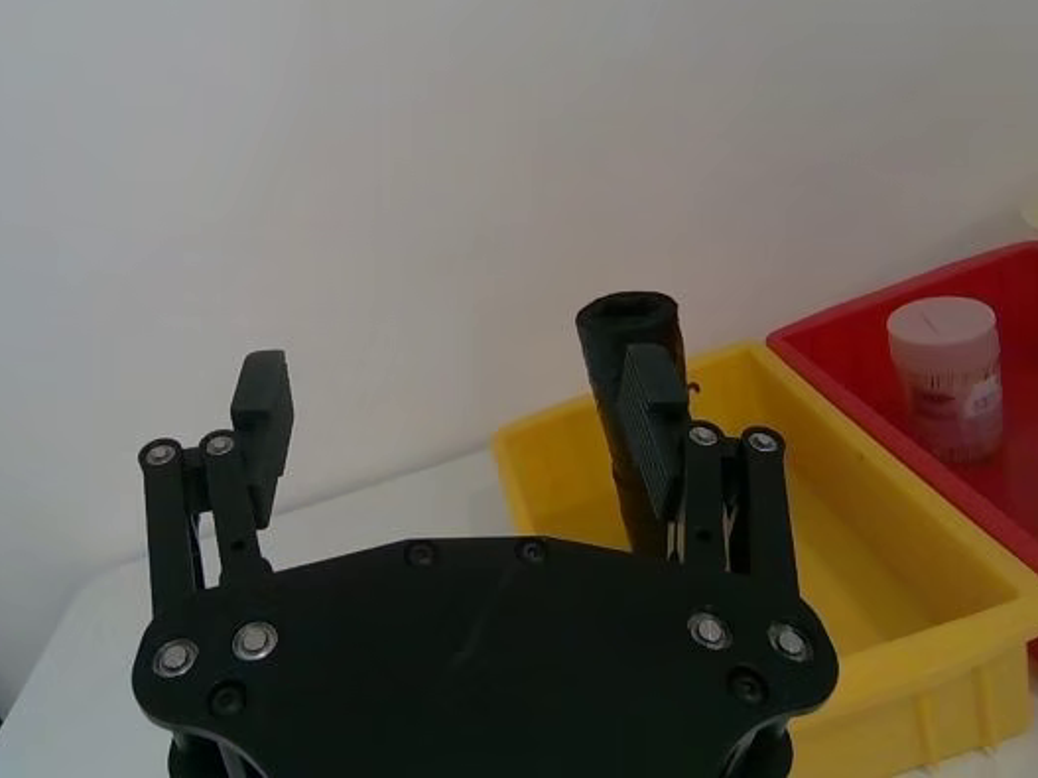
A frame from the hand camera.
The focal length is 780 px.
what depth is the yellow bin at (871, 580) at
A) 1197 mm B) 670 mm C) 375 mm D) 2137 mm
C

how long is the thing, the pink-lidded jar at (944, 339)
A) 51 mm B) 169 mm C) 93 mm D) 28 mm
C

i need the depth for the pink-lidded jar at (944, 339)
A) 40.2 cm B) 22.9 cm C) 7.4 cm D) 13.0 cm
A

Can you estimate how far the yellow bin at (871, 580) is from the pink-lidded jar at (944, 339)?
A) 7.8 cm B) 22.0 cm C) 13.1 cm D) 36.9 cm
C

